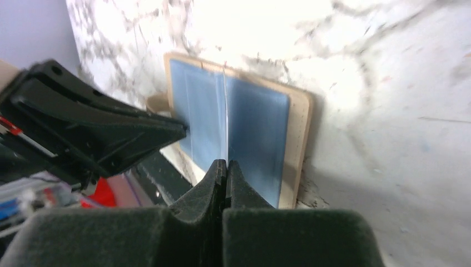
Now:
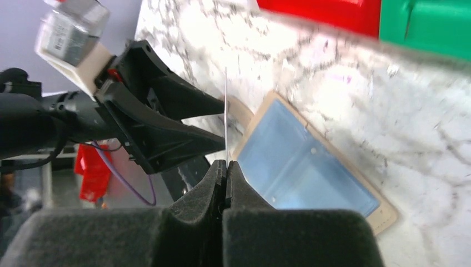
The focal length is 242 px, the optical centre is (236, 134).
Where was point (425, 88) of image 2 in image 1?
out of view
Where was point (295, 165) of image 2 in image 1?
[214, 118]
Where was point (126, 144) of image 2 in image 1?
moved
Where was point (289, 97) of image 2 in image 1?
[185, 44]
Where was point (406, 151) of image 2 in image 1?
[297, 38]
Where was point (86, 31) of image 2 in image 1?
moved
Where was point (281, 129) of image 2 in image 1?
[189, 84]
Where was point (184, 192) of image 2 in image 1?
[157, 194]
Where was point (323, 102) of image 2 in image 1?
[210, 30]
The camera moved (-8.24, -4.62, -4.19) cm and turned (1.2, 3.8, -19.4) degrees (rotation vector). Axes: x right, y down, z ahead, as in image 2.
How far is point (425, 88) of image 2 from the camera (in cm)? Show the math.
In image 1: out of view, so can't triangulate
Depth ~ 16.0 cm
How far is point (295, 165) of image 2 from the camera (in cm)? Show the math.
In image 1: (214, 118)
Lens distortion: small
Corrected for the turn = (214, 118) rotated by (-1.2, -3.8, 19.4) degrees = (204, 114)
Parallax in x = 204 - 295 = -91 px
Pixels from centre = 204 - 236 = -32 px
Depth = (focal length * move right - pixels from centre * move ahead) / parallax = (242 * (-8.24) - (-32) * (-4.19)) / (-91) = (-1994.08 - 134.08) / (-91) = -2128.16 / (-91) = 23.4 cm
